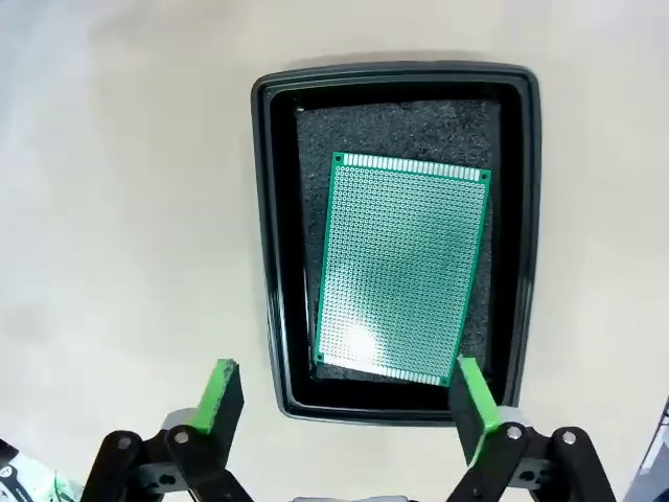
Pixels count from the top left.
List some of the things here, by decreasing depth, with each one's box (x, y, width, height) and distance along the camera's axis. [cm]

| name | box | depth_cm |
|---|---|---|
| green perforated circuit board | [315, 153, 176, 233] | 19.2 |
| black foam pad | [296, 100, 204, 281] | 17.6 |
| black plastic tray | [251, 62, 289, 364] | 17.5 |

